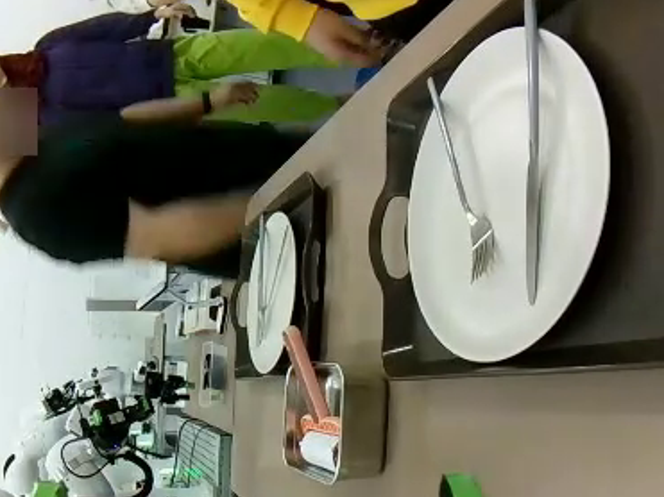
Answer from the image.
Length of the straight line joining the spot at (428, 67) and the spot at (627, 292)? In centimeters, please. Roughly is fine. Tell me briefly.

Just about 34 cm.

Tell me the distance between the camera and the spot at (627, 292). In centimeters, please. Roughly is fine. Tell me briefly.

38 cm, roughly.

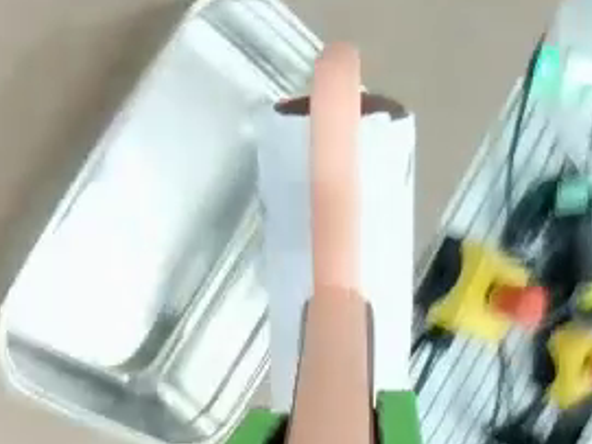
Length of the straight line joining the spot at (252, 265) and the spot at (296, 136)? In centimeters, please. Roughly is fine. Tell me briefly.

Just about 18 cm.

Tell me the distance between the camera and the spot at (296, 136). In centimeters, please. Roughly is fine. Tell me briefly.

20 cm, roughly.

